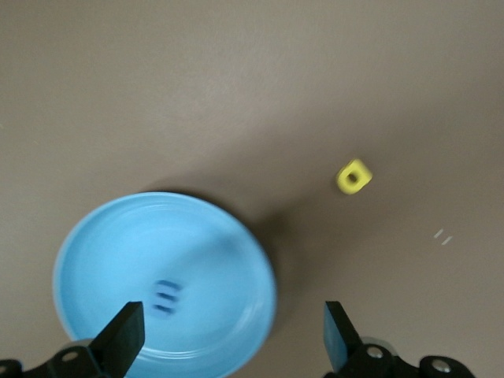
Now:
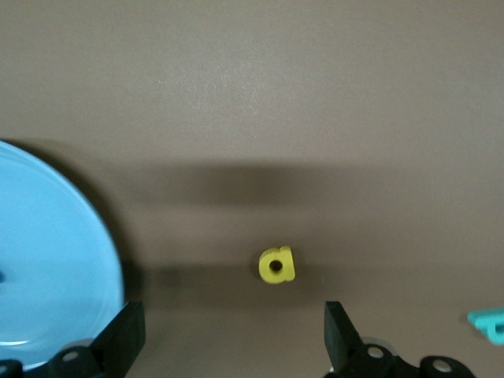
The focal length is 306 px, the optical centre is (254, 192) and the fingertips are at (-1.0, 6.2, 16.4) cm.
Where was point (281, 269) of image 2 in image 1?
[358, 177]
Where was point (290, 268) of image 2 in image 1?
[366, 172]
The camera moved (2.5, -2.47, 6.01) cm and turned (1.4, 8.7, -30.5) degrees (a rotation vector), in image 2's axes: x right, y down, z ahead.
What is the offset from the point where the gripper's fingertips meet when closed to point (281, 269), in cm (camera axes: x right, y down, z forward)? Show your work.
In image 1: (358, 177)
Lens distortion: small
With the camera's turn undone = (358, 177) rotated by (-1.4, -8.7, 30.5) degrees = (302, 226)
Disparity in y = 226 − 269 = -43 px
Pixels from centre = 226 − 192 = 34 px
Depth = (focal length × move down − pixels from centre × move ahead) / disparity = (306 × (-2.47) − 34 × 6.01) / (-43) = (-755.82 − 204.34) / (-43) = -960.16 / (-43) = 22.3 cm
Right of the camera = (x − centre x) × depth / focal length = (281 − 254) × 22.3 / 306 = 2.0 cm
Down from the camera = (y − centre y) × depth / focal length = (269 − 192) × 22.3 / 306 = 5.6 cm
Offset = (right, down, depth) − fingertips = (2.0, 5.6, 22.3) − (-1.0, 6.2, 16.4) = (3.0, -0.6, 5.9) cm
Between the fingers? no
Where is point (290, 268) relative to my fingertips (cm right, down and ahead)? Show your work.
In image 1: (366, 172)
Lens distortion: small
With the camera's turn undone = (366, 172) rotated by (-1.4, -8.7, 30.5) degrees = (311, 225)
Disparity in y = 225 − 268 = -43 px
Pixels from centre = 225 − 192 = 33 px
Depth = (focal length × move down − pixels from centre × move ahead) / disparity = (306 × (-2.47) − 33 × 6.01) / (-43) = (-755.82 − 198.33) / (-43) = -954.15 / (-43) = 22.2 cm
Right of the camera = (x − centre x) × depth / focal length = (290 − 254) × 22.2 / 306 = 2.6 cm
Down from the camera = (y − centre y) × depth / focal length = (268 − 192) × 22.2 / 306 = 5.5 cm
Offset = (right, down, depth) − fingertips = (2.6, 5.5, 22.2) − (-1.0, 6.2, 16.4) = (3.6, -0.7, 5.8) cm
Between the fingers? no
